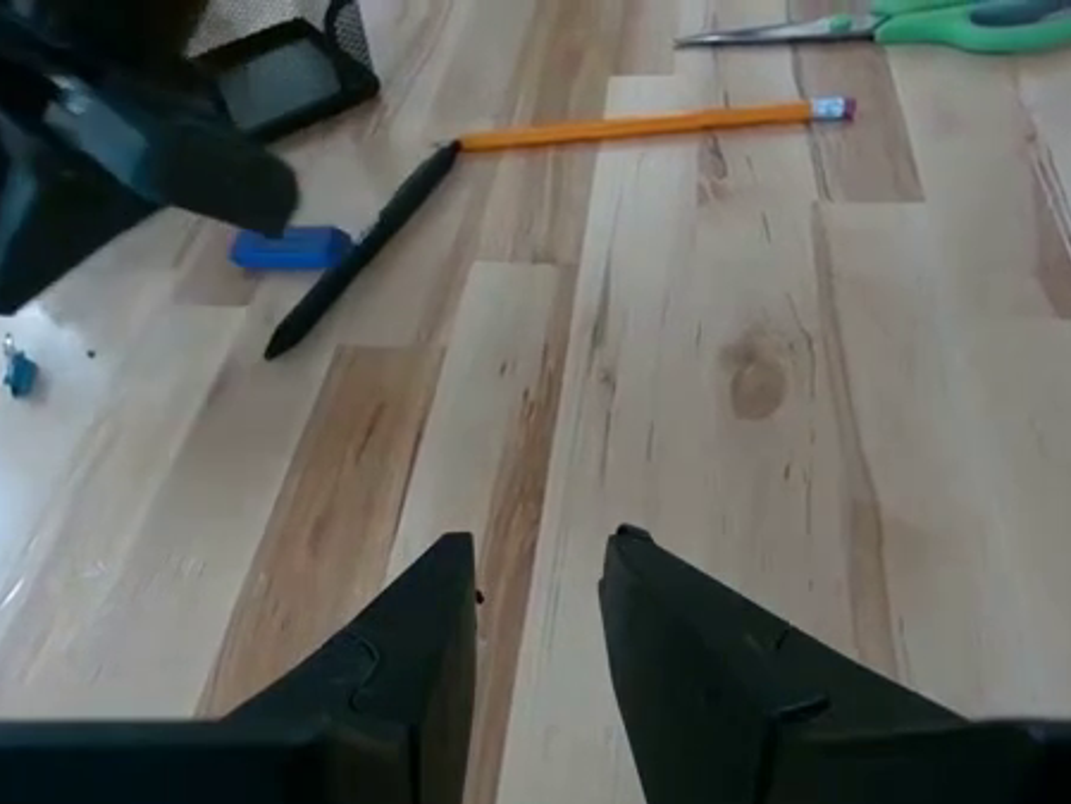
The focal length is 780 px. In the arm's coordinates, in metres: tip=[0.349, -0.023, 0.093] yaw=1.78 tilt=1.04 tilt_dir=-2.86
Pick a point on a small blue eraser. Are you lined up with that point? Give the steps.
Small blue eraser: pixel (308, 249)
Going straight down, the gripper lands at: (577, 781)
Offset right in the image ≈ -0.093 m
Offset up in the image ≈ 0.207 m
Image right, in the arm's axes = (cos(yaw), sin(yaw)) = (cos(1.78), sin(1.78)) = (-0.208, 0.978)
Image up, in the arm's axes = (-sin(yaw), cos(yaw)) = (-0.978, -0.208)
Move = offset right * image right + offset up * image up = -0.093 * (-0.208, 0.978) + 0.207 * (-0.978, -0.208) = (-0.183, -0.134) m
New position = tip + move = (0.349, -0.023) + (-0.183, -0.134) = (0.166, -0.157) m
Length of the move = sqrt((-0.183)^2 + (-0.134)^2) = 0.227 m
Lined up (within 0.02 m)? 0.227 >= 0.02, so no
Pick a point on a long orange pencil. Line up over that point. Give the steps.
Long orange pencil: pixel (821, 108)
Going straight down, the gripper lands at: (577, 781)
Offset right in the image ≈ 0.129 m
Offset up in the image ≈ 0.271 m
Image right, in the arm's axes = (cos(yaw), sin(yaw)) = (cos(1.78), sin(1.78)) = (-0.208, 0.978)
Image up, in the arm's axes = (-sin(yaw), cos(yaw)) = (-0.978, -0.208)
Move = offset right * image right + offset up * image up = 0.129 * (-0.208, 0.978) + 0.271 * (-0.978, -0.208) = (-0.292, 0.070) m
New position = tip + move = (0.349, -0.023) + (-0.292, 0.070) = (0.057, 0.047) m
Length of the move = sqrt((-0.292)^2 + 0.070^2) = 0.300 m
Lined up already (within 0.02 m)? 0.300 >= 0.02, so no
